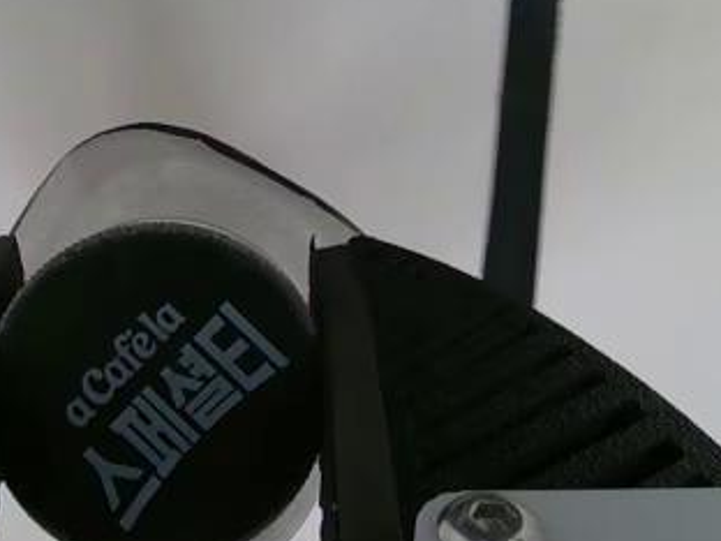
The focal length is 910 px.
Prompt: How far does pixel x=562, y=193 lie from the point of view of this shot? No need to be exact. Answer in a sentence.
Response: From where the picture was taken, pixel x=562, y=193 is about 329 millimeters away.

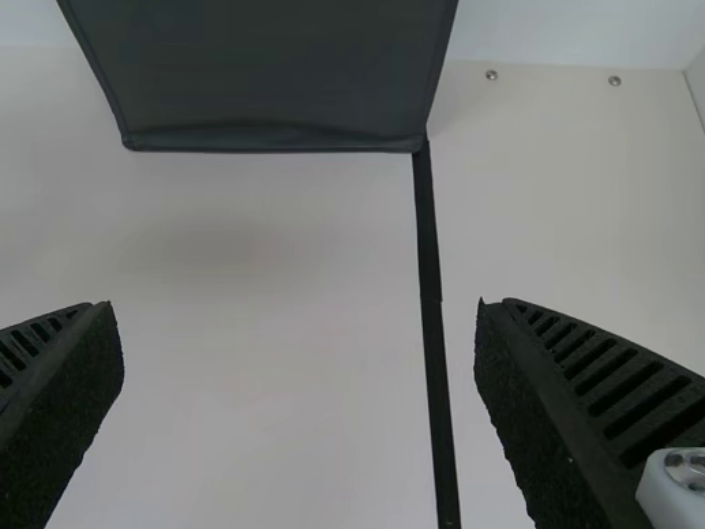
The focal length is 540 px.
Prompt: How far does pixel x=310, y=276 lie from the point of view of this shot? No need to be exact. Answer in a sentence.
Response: From where the picture was taken, pixel x=310, y=276 is about 477 millimeters away.

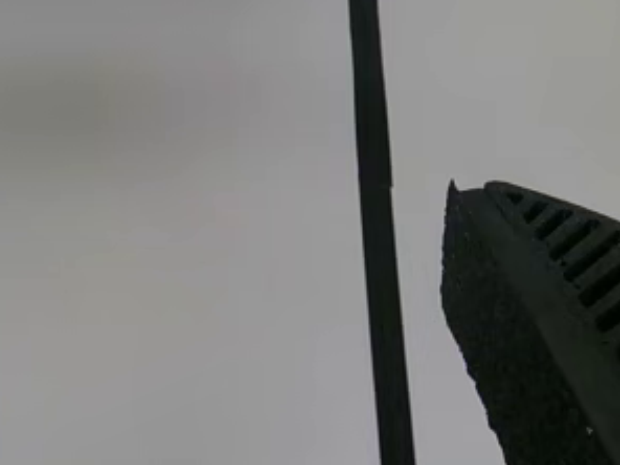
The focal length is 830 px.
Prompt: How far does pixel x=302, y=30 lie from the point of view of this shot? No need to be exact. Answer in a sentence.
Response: From where the picture was taken, pixel x=302, y=30 is about 508 millimeters away.

